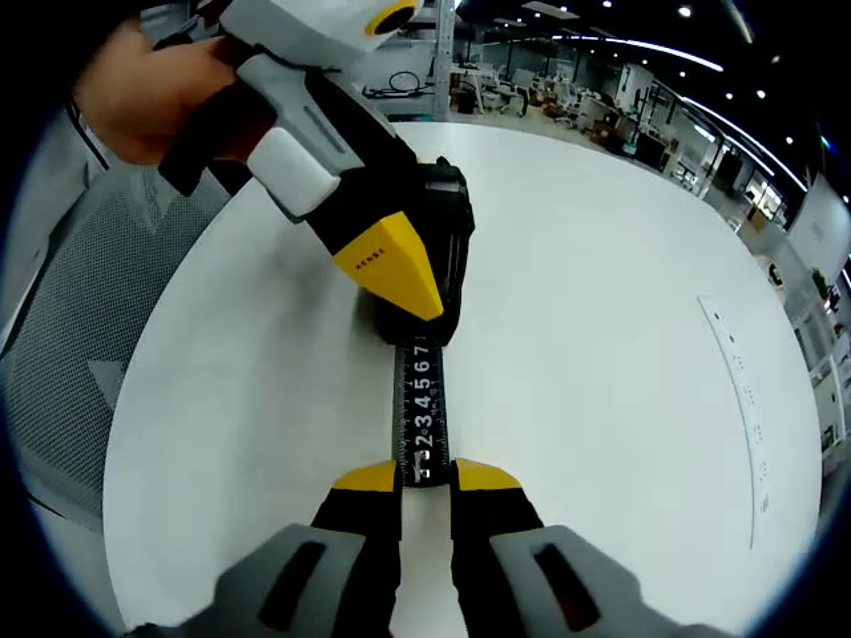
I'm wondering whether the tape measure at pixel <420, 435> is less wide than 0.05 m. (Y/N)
Y
